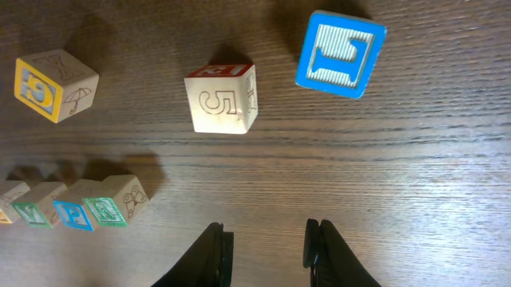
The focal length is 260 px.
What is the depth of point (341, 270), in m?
0.058
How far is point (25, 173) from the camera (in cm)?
25.4
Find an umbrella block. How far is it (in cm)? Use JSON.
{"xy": [56, 83], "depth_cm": 15.2}
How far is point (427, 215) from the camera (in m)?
0.171
